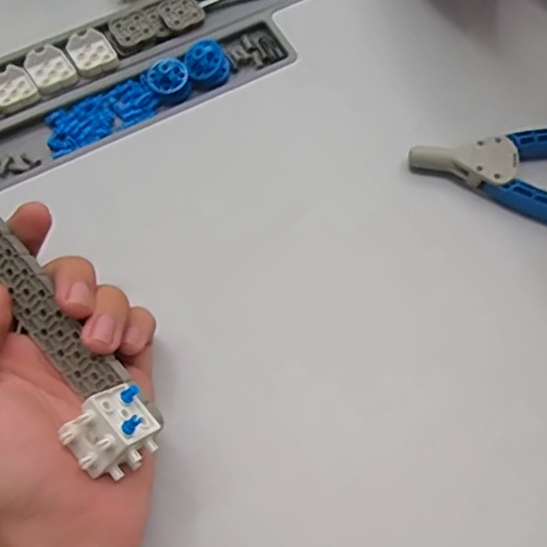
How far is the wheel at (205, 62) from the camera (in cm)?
37.7
